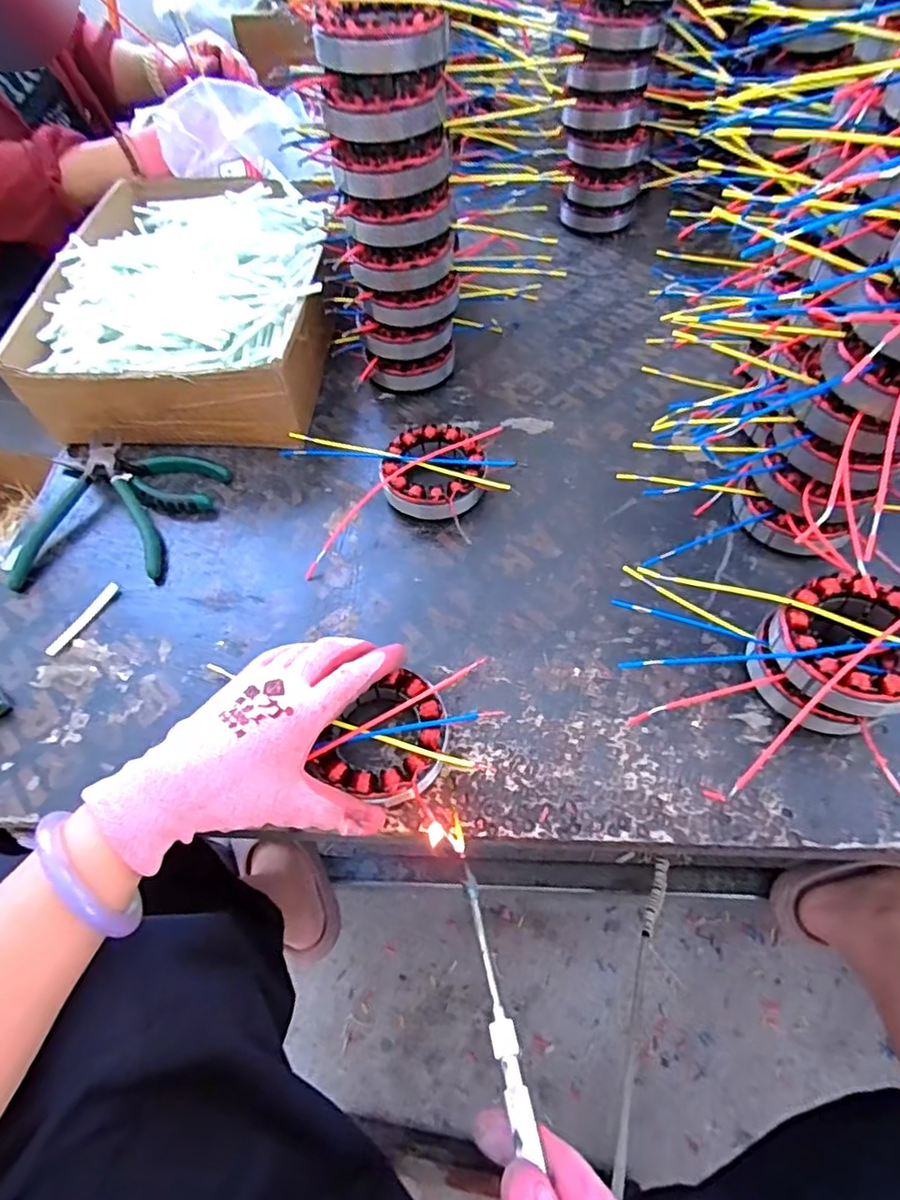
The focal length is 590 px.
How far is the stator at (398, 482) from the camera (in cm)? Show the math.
Opposite edges: (290, 434), (501, 432)
Actual size ≈ 17.5 cm
Size in the image = √((501 − 290)² + (434 − 432)²) = 211 px
Depth = focal length × actual size / size in the image = 590 × 17.5 / 211 = 48.9 cm
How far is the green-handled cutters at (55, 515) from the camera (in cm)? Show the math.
Opposite edges: (7, 568), (165, 568)
Actual size ≈ 13.1 cm
Size in the image = 165 − 7 = 158 px
Depth = focal length × actual size / size in the image = 590 × 13.1 / 158 = 48.9 cm
